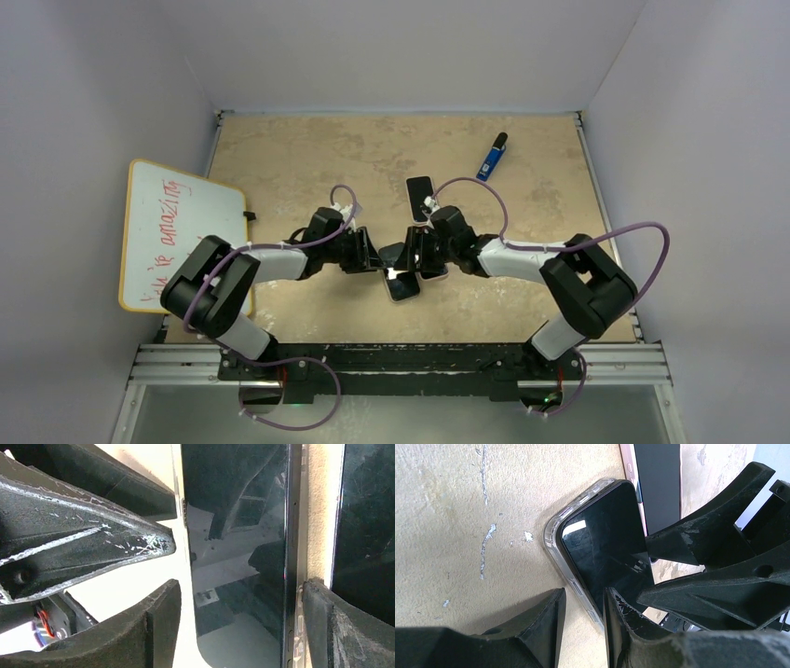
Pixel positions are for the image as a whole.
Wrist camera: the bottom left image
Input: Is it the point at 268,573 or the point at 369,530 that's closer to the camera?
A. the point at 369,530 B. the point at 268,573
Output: A.
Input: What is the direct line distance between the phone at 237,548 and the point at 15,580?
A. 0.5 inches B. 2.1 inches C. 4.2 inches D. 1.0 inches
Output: C.
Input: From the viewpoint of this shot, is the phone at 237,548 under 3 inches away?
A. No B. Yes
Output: A.
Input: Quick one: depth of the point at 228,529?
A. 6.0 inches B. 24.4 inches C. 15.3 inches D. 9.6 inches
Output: A.
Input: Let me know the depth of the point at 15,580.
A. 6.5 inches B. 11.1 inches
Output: A.
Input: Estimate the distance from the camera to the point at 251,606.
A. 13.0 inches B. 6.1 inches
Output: B.
